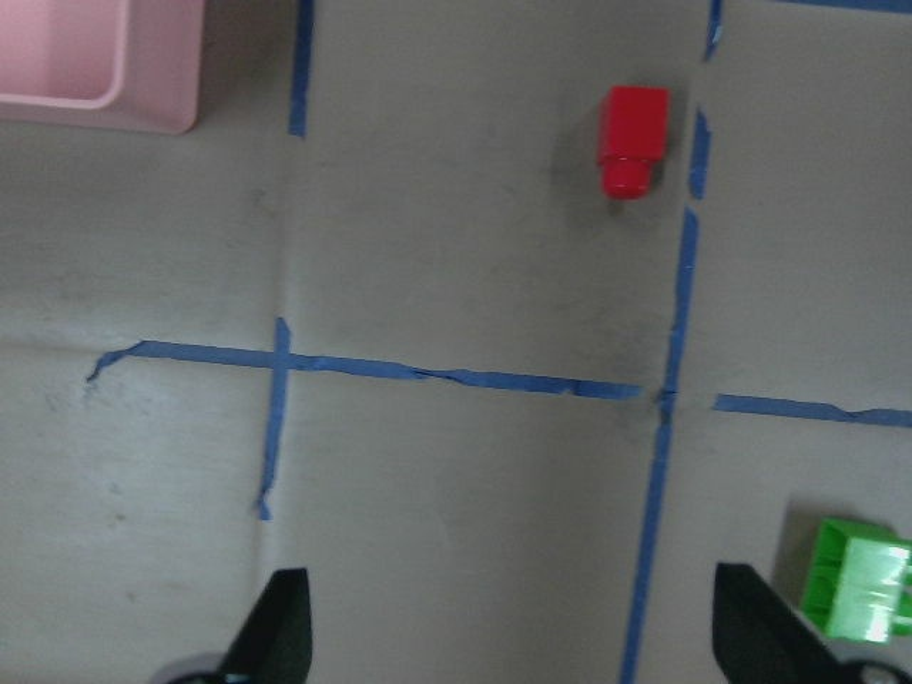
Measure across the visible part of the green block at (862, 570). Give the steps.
True span ≈ 6.6 cm
Opposite edges: (853, 638), (869, 524)
Span in pixels = √((869 − 853)² + (638 − 524)²) = 115 px
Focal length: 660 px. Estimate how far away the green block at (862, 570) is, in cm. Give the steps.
Distance from the camera = focal length × true span ÷ span in pixels = 660 × 6.6 ÷ 115 = 37.9 cm
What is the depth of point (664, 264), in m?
0.40
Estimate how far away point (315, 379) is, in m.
0.41
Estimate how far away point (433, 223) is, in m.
0.40
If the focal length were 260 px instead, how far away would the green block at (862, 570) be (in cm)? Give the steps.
Distance from the camera = focal length × true span ÷ span in pixels = 260 × 6.6 ÷ 115 = 14.9 cm
